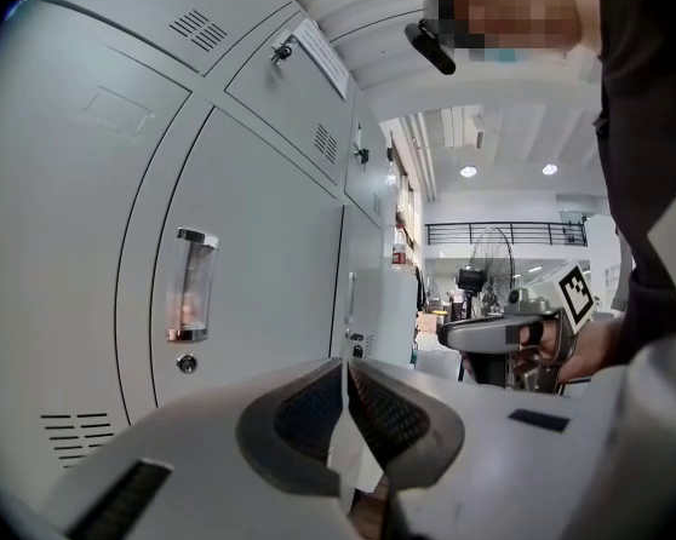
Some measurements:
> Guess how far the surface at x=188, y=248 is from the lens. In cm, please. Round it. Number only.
15
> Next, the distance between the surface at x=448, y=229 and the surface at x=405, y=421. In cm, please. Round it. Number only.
559
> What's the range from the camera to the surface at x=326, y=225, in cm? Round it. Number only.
34
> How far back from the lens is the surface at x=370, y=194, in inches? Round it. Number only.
20
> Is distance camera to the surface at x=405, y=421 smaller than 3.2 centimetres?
no
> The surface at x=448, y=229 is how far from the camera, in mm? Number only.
4577
